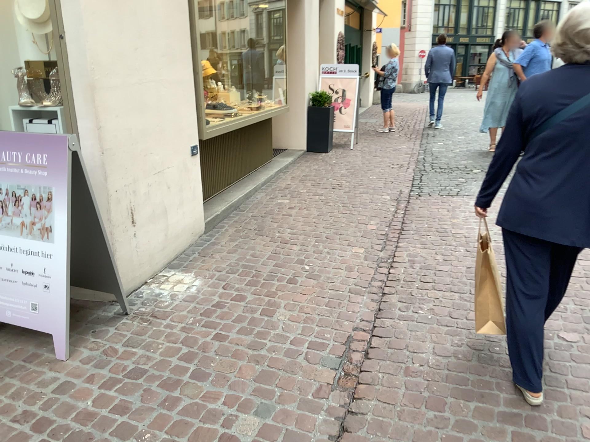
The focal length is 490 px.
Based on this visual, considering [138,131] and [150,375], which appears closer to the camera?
[150,375]

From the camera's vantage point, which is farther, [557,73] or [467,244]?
[467,244]

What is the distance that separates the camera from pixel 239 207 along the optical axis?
16.0 feet

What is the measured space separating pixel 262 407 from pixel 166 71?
2.30 meters

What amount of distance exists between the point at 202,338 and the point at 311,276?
1.00 meters

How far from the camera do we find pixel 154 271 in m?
3.38

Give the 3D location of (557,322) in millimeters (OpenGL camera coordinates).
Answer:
(1483, -561, -2713)

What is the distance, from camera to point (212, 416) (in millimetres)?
2080

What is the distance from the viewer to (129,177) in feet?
9.78

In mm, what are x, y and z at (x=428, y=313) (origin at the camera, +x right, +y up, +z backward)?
(808, -536, -2855)

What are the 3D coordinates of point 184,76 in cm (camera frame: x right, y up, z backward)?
(-77, 107, -359)

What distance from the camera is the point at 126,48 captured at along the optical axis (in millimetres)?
2883

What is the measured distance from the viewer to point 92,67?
261 cm

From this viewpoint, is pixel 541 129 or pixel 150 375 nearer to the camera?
pixel 541 129

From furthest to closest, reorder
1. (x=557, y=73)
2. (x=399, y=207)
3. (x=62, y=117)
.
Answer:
(x=399, y=207), (x=62, y=117), (x=557, y=73)

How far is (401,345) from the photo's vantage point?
8.41 ft

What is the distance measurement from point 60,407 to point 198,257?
168 centimetres

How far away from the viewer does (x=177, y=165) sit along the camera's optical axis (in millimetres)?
3598

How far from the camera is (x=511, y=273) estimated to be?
2.03 meters

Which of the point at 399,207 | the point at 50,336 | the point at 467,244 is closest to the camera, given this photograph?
the point at 50,336

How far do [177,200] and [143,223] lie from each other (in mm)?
502

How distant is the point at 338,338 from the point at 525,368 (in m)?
0.94

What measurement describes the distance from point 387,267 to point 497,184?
1.53m
